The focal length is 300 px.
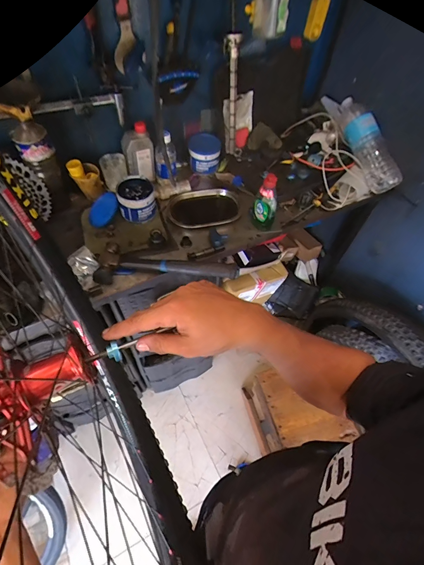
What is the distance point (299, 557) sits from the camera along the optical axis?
0.792 feet

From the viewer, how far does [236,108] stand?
3.094ft

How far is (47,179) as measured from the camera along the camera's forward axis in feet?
2.530

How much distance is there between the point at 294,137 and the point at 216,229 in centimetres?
48.4

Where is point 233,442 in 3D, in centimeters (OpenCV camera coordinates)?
(9.4, 70.1, 132.7)

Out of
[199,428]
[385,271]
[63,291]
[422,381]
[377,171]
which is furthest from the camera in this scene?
[199,428]

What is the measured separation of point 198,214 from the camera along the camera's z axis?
4.371ft

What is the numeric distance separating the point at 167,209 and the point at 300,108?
0.661m

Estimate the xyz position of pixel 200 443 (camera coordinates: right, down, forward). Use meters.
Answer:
(-0.050, 0.704, 1.320)

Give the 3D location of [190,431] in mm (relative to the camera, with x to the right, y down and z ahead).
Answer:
(-95, 663, 1344)

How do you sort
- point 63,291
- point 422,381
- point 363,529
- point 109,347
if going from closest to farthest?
point 363,529 < point 422,381 < point 109,347 < point 63,291

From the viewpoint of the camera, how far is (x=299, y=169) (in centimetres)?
96.0

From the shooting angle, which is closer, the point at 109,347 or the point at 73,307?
the point at 109,347

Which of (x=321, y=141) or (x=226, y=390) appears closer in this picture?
(x=321, y=141)

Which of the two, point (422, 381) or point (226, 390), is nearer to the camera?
point (422, 381)

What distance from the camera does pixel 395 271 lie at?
3.695 ft

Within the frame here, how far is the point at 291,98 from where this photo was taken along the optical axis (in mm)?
1076

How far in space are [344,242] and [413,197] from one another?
0.338 meters

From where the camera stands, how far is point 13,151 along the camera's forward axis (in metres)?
0.711

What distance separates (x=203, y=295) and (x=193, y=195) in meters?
0.654

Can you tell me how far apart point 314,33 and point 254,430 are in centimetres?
146.1

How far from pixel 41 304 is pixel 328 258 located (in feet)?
3.833

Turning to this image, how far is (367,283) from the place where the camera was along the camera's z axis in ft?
4.254
